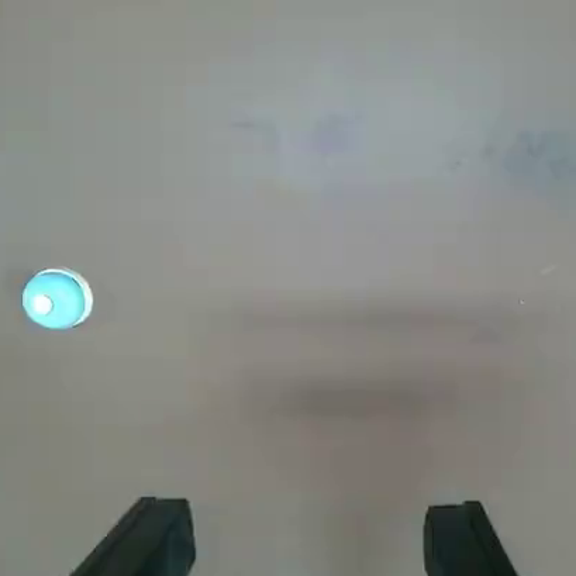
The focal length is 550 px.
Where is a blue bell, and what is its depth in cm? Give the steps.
Position in the image: (57, 299)
Edges: (57, 268), (57, 328)
Span in the image = 328 − 268 = 60 px
True span ≈ 6.2 cm
Depth = focal length × true span ÷ span in the image = 550 × 6.2 ÷ 60 = 56.8 cm
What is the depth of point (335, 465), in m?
0.623
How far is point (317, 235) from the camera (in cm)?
55.7
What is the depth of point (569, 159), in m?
0.538
